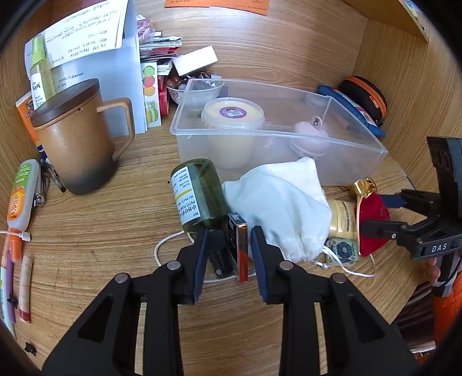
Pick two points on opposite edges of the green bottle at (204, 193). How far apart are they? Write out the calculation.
Real size ≈ 3.7 cm
Edges: (176, 200), (222, 189)
Size in the image = √((222 - 176)² + (200 - 189)²) = 47 px
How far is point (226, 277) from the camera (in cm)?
13.2
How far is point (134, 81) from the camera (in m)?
0.192
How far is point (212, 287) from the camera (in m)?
0.126
